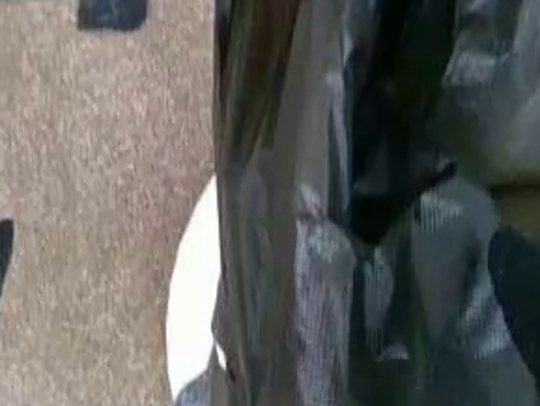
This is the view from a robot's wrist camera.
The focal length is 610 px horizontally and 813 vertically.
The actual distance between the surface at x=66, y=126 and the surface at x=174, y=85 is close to 2.9in.
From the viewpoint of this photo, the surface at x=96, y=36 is 15.2in away.
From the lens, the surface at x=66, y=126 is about 14.6in away.
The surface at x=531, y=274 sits 4.4in from the camera.
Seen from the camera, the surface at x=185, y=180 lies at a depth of 15.5in.
